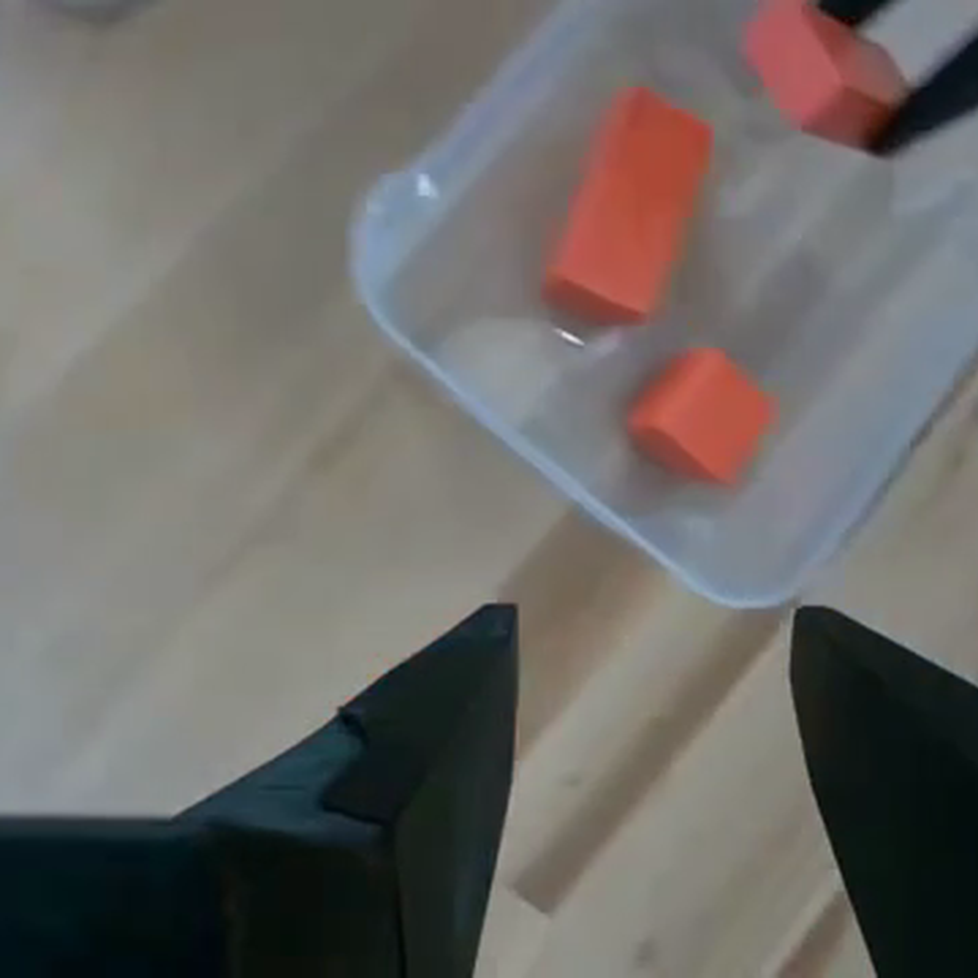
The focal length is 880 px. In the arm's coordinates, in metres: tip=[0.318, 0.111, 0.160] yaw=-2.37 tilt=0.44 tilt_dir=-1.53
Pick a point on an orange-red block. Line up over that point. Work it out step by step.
Orange-red block: at (634, 199)
Spot straight below the gripper: (459, 546)
Offset right in the picture ≈ 0.045 m
Offset up in the picture ≈ 0.100 m
Picture right, in the arm's axes = (cos(yaw), sin(yaw)) = (cos(-2.37), sin(-2.37)) = (-0.717, -0.697)
Picture up, in the arm's axes = (-sin(yaw), cos(yaw)) = (0.697, -0.717)
Move = offset right × picture right + offset up × picture up = 0.045 × (-0.717, -0.697) + 0.100 × (0.697, -0.717) = (0.037, -0.103) m
Target = tip + move = (0.318, 0.111) + (0.037, -0.103) = (0.355, 0.008) m
Distance to move = √(0.037² + (-0.103)²) = 0.109 m
Lined up before moving (within 0.02 m)? 0.109 ≥ 0.02, so no
